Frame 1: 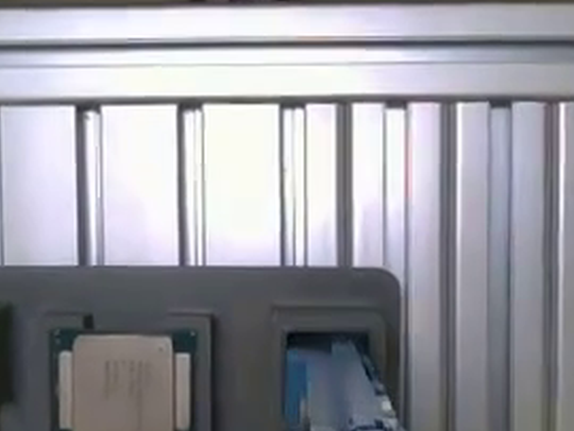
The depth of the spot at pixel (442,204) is 0.324 metres.
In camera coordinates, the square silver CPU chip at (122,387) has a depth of 0.302 metres.
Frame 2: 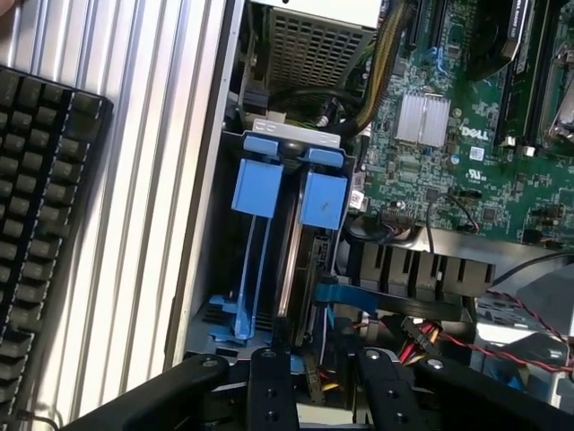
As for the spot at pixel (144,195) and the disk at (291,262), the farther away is the spot at pixel (144,195).
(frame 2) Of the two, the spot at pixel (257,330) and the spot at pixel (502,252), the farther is the spot at pixel (502,252).
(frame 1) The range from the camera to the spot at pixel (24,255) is 0.325 metres.
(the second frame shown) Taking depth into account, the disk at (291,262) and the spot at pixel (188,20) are 0.269 metres apart.
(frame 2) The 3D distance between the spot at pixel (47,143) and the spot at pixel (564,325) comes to 0.423 metres.
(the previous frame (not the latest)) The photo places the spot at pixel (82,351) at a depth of 0.302 metres.
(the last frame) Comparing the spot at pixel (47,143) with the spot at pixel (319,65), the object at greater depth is the spot at pixel (47,143).
